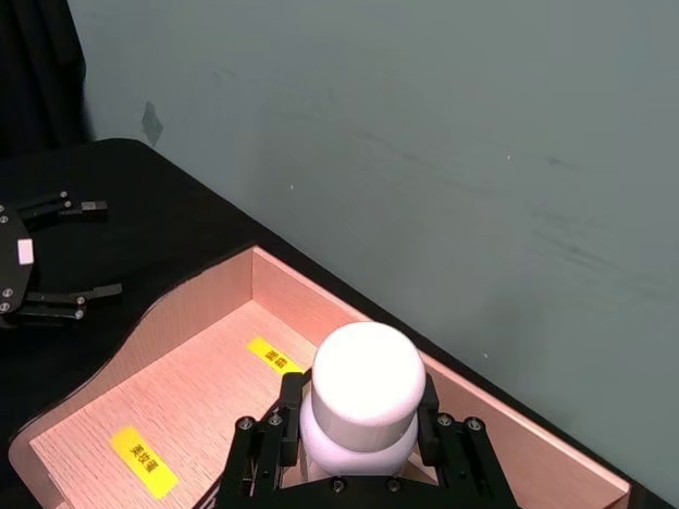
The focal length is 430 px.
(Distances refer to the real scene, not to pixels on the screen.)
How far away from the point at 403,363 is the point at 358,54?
342 mm

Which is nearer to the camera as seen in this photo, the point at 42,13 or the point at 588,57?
the point at 588,57

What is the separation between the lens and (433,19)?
0.335 metres

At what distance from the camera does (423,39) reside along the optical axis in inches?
13.64

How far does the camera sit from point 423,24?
1.120 ft

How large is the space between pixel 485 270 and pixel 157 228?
1.353 ft

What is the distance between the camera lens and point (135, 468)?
0.240m

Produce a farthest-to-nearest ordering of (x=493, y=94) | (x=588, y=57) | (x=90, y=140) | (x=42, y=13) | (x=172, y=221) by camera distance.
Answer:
(x=90, y=140) → (x=42, y=13) → (x=172, y=221) → (x=493, y=94) → (x=588, y=57)

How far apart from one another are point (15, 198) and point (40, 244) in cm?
12.5

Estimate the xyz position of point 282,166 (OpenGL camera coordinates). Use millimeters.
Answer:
(-71, 108, -529)

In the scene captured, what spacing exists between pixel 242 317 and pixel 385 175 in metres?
0.199

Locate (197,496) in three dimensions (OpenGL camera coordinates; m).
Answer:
(-0.078, -0.132, -0.232)

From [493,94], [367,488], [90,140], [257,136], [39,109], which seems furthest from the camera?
[90,140]

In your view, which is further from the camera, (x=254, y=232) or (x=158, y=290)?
(x=254, y=232)

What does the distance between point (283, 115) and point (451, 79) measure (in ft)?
0.705

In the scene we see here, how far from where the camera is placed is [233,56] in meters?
0.510

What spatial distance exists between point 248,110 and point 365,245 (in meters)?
0.225

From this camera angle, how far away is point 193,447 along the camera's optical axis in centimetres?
25.3

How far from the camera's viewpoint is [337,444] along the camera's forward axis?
0.426 feet

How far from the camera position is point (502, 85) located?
12.60 inches

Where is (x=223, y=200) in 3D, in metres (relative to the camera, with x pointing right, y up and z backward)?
(-0.173, 0.080, -0.637)

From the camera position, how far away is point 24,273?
28.6 centimetres

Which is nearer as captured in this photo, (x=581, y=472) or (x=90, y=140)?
(x=581, y=472)
